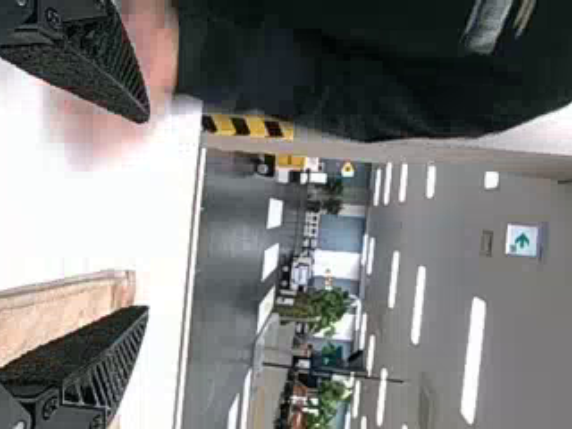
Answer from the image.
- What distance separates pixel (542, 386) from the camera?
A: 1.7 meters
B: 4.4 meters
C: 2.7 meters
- C: 2.7 meters
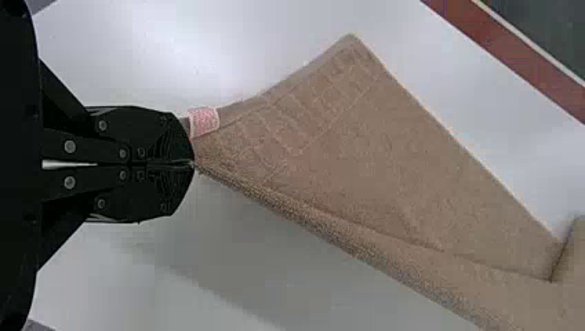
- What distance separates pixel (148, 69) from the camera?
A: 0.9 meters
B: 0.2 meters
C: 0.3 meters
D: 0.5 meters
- C: 0.3 meters
